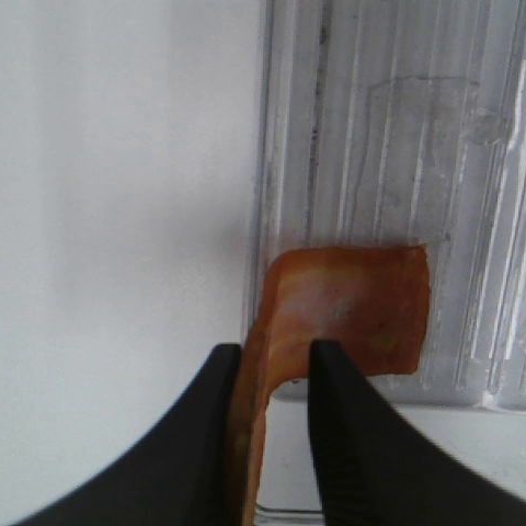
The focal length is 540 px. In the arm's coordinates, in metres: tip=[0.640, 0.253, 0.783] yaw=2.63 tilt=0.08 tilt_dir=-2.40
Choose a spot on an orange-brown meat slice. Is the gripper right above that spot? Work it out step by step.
Orange-brown meat slice: at (346, 306)
Where the gripper would land: (266, 298)
Offset right in the image ~ 0.025 m
Offset up in the image ~ -0.002 m
Image right, in the arm's axes = (cos(yaw), sin(yaw)) = (cos(2.63), sin(2.63)) = (-0.872, 0.490)
Image up, in the arm's axes = (-sin(yaw), cos(yaw)) = (-0.490, -0.872)
Move = offset right * image right + offset up * image up = 0.025 * (-0.872, 0.490) + (-0.002) * (-0.490, -0.872) = (-0.021, 0.014) m
Target = tip + move = (0.640, 0.253) + (-0.021, 0.014) = (0.619, 0.267) m
Length of the move = sqrt((-0.021)**2 + 0.014**2) = 0.025 m
Lined up (within 0.02 m)? 0.025 >= 0.02, so no
